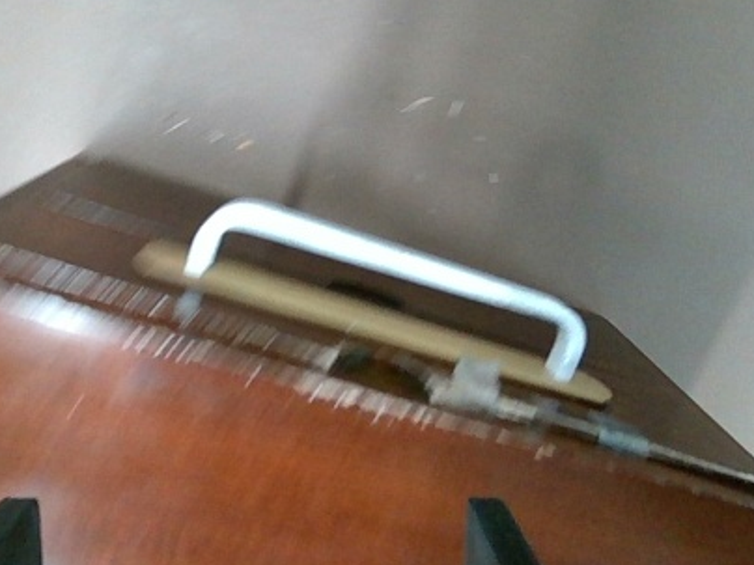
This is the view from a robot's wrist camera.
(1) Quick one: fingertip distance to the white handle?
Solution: 14.2cm.
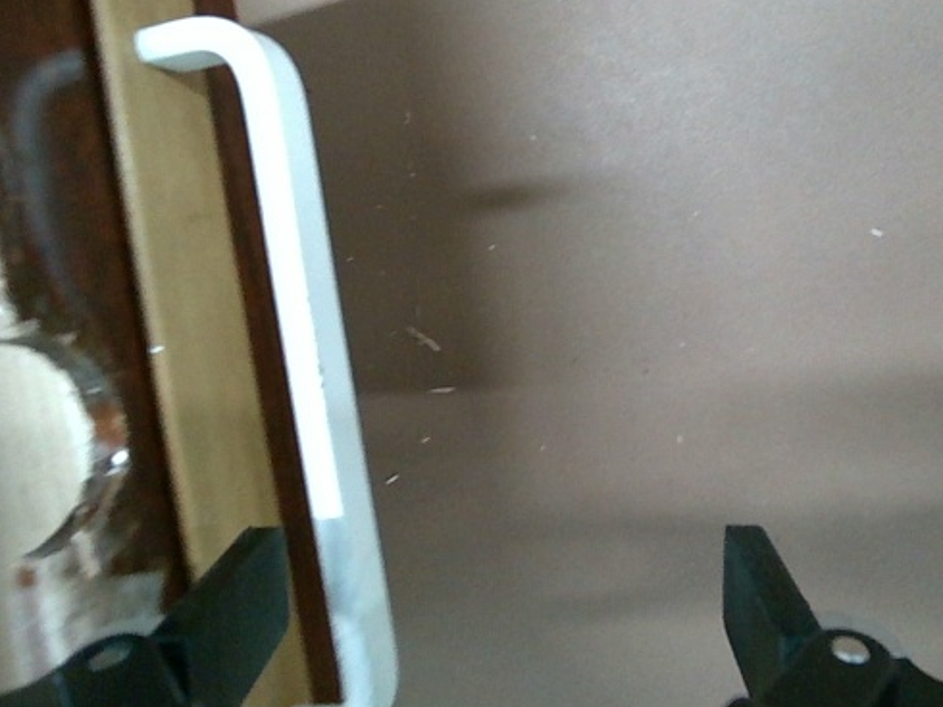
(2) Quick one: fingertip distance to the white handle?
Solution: 12.9cm.
